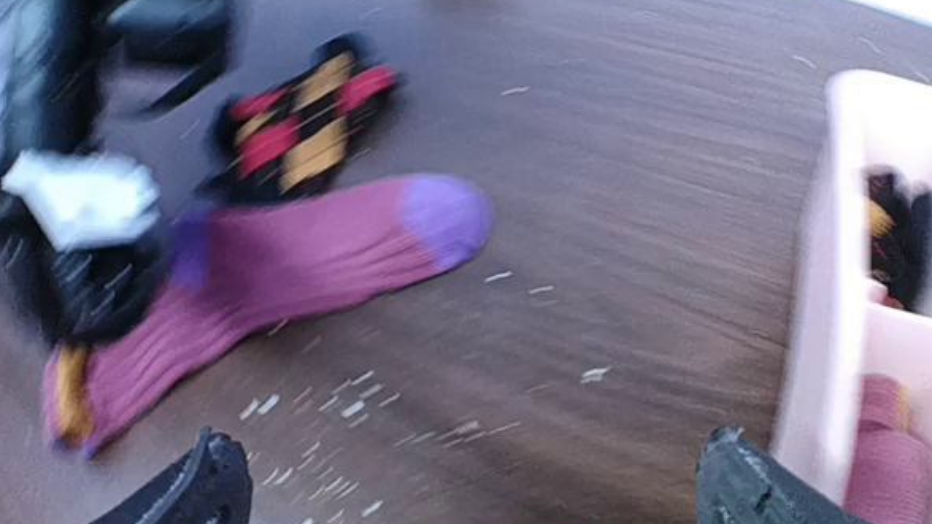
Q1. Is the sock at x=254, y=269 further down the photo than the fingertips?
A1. No

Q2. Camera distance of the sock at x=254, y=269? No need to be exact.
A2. Around 265mm

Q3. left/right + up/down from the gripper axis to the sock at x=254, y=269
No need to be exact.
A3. 110mm to the left, 61mm down

